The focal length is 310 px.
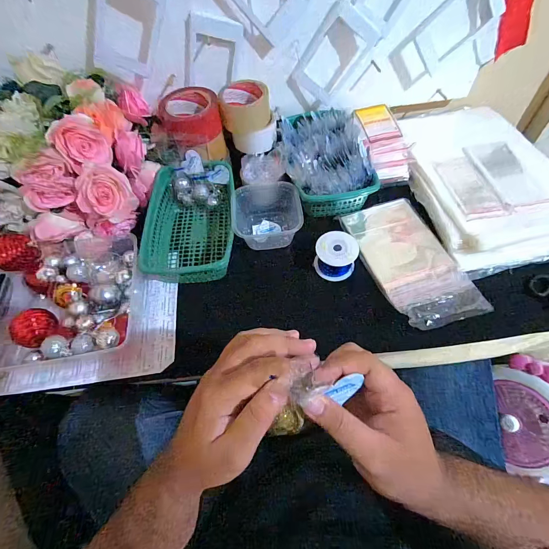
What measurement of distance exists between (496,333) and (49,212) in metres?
0.70

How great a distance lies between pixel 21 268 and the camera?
1.557 feet

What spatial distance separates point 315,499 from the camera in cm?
31.8

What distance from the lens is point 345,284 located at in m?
0.52

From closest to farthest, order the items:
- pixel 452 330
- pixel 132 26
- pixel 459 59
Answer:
pixel 452 330 < pixel 132 26 < pixel 459 59

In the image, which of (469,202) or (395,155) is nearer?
(469,202)

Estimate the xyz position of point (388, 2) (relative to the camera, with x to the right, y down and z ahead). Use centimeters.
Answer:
(19.3, -46.1, 52.1)

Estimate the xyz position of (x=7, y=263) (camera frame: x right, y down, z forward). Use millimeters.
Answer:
(-403, -17, 464)

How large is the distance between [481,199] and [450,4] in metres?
0.34

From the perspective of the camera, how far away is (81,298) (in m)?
0.47

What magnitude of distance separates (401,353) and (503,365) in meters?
0.51

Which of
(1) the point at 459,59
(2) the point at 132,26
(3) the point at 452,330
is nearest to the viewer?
(3) the point at 452,330

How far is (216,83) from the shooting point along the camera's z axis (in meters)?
0.60

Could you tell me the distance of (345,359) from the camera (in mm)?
234

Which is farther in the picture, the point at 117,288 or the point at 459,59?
the point at 459,59

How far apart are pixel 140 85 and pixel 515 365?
104.8cm

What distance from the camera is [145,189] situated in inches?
23.19

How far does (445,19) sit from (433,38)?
2.9cm

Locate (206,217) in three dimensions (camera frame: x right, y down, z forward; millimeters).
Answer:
(-133, -112, 600)

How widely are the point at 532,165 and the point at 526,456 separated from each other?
2.211ft

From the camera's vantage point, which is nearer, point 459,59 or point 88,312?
point 88,312

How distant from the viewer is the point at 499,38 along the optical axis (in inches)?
23.17

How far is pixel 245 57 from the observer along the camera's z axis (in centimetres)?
56.9
